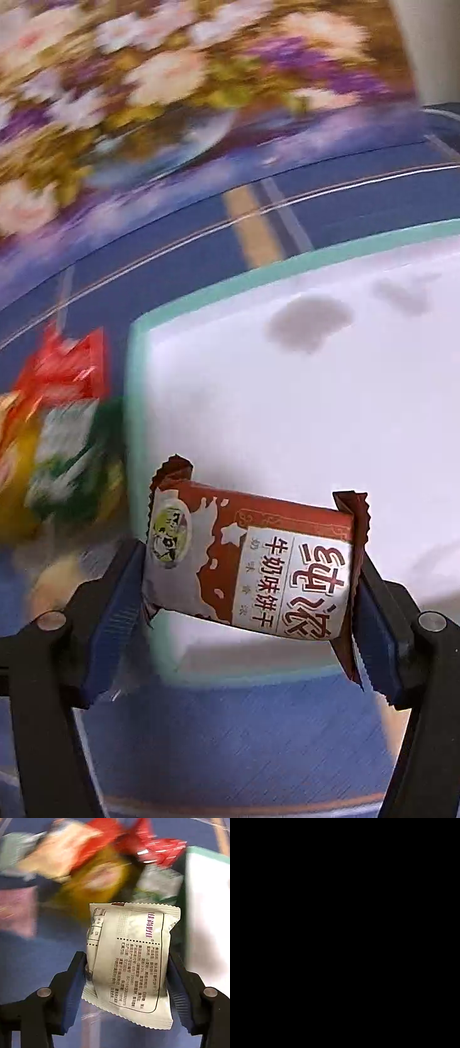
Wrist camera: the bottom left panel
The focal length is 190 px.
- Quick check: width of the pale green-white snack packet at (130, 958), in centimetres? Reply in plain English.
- Just about 4.5 cm.
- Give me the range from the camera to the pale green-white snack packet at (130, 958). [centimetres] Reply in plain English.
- The pale green-white snack packet at (130, 958) sits about 10.0 cm away.
